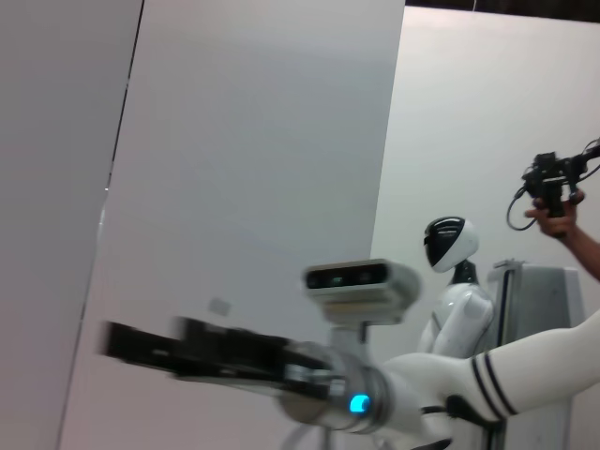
**Question:** What depth does the camera see the spot at pixel x=180, y=402 at (centimeters)? Number only.
**Answer:** 80.6

**Question:** Find the depth of the spot at pixel x=268, y=221. Answer in centimeters. Number only.
**Answer:** 83.0

**Question:** What's the z-distance of the spot at pixel x=427, y=80 from the camera (centimeters)? Number only.
**Answer:** 304.5

**Question:** Compare the depth of the spot at pixel x=446, y=79 and the spot at pixel x=278, y=210; which is closer to the camera?
**Answer:** spot at pixel x=278, y=210

